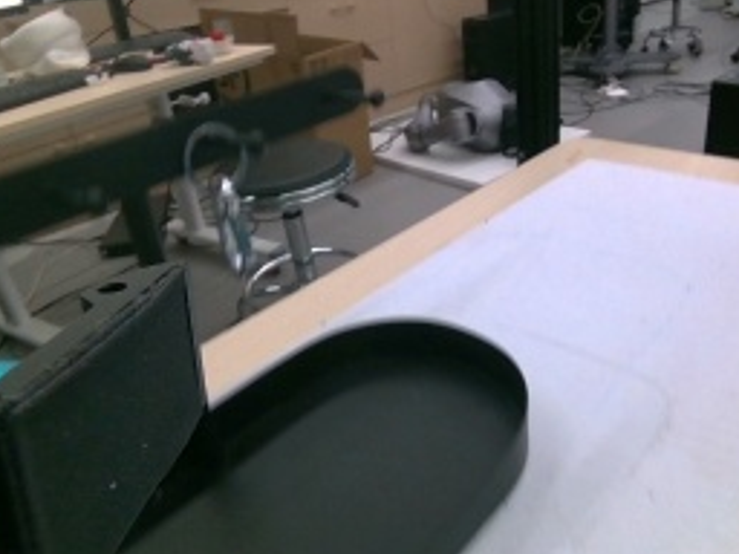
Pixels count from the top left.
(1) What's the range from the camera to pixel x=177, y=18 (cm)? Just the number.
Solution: 252.8
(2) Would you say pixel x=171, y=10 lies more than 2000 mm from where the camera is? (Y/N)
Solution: Y.
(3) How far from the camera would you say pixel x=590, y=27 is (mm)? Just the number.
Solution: 3976
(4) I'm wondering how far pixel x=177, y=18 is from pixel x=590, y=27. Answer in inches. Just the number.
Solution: 107.4
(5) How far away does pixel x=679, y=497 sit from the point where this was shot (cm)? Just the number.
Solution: 29.4
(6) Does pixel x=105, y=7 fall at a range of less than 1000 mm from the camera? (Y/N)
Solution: N.
